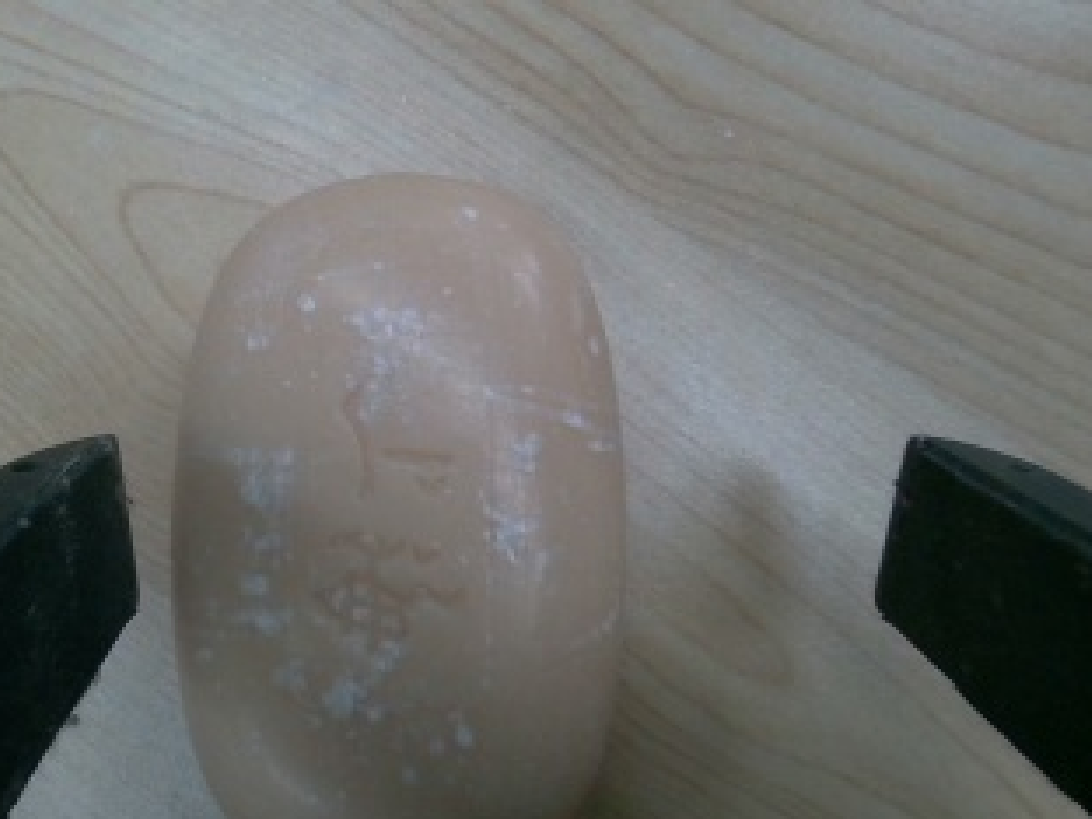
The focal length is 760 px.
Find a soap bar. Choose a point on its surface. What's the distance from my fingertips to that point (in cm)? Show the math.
Where the fingertips would meet: at (503, 463), depth ≈ 11.2 cm
Soap bar: at (400, 512), depth ≈ 8.8 cm
Forward = object depth - fingertip depth = 8.8 - 11.2 = -2.4 cm
Right of the fingertips ≈ -1.4 cm
Down from the fingertips ≈ 0.4 cm
Straight-line distance = √(forward² + right² + down²) = √((-2.4)² + (-1.4)² + 0.4²) = 2.8 cm
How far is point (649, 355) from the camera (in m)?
0.116
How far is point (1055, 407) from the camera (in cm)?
11.2
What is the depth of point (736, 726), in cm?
10.9
